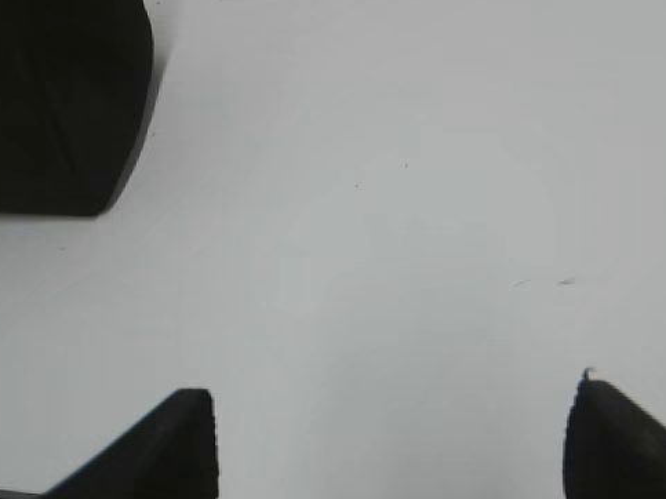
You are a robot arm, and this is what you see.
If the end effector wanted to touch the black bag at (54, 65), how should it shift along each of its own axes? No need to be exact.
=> left 0.17m, up 0.04m, forward 0.27m
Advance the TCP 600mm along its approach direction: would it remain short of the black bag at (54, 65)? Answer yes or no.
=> no
